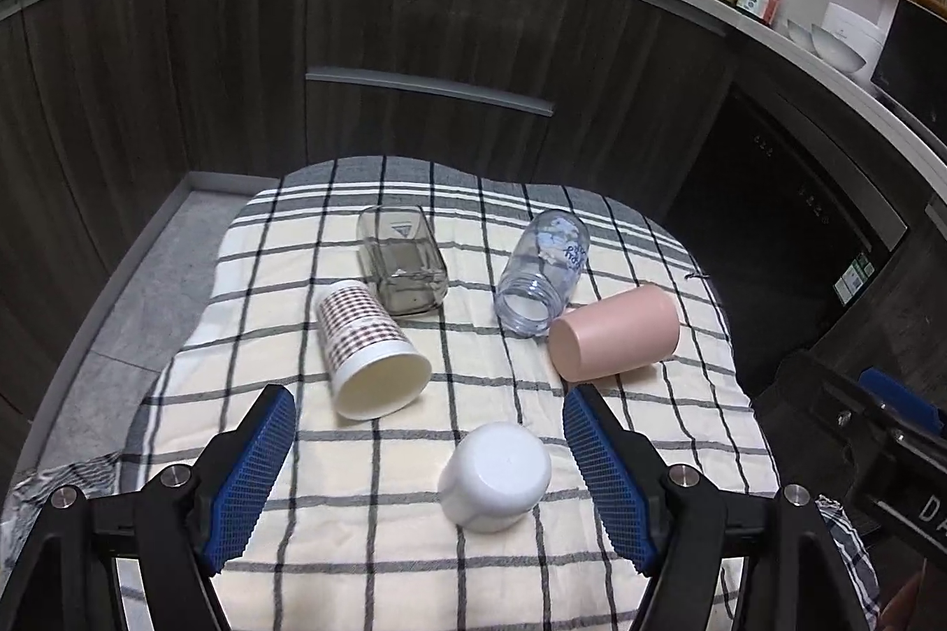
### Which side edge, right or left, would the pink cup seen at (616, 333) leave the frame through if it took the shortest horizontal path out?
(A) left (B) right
B

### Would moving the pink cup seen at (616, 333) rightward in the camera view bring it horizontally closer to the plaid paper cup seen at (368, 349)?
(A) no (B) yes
A

